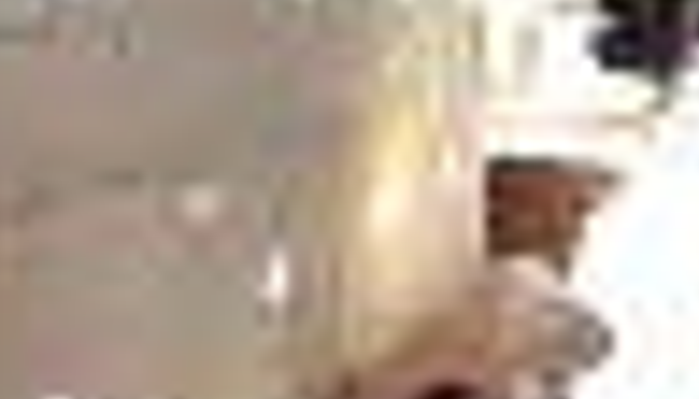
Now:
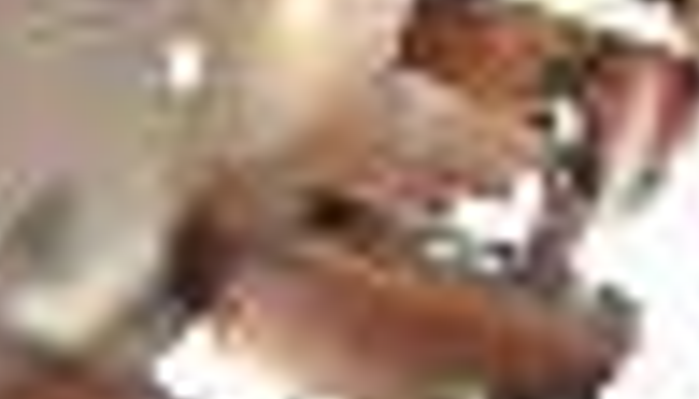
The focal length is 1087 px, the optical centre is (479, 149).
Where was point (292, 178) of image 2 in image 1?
[405, 379]
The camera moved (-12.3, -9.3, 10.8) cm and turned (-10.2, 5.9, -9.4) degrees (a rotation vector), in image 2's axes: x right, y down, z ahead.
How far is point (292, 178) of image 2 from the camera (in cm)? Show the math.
Same point in image 1: (405, 379)
Lens distortion: small
With the camera's turn undone = (405, 379) rotated by (10.2, -5.9, 9.4) degrees = (273, 160)
Parallax in x = 273 - 292 = -19 px
Pixels from centre = 273 - 479 = -206 px
Depth = (focal length × move right - pixels from centre × move ahead) / parallax = (1087 × (-12.3) - (-206) × 10.8) / (-19) = (-13370.1 - (-2224.8)) / (-19) = -11145.3 / (-19) = 586.6 cm
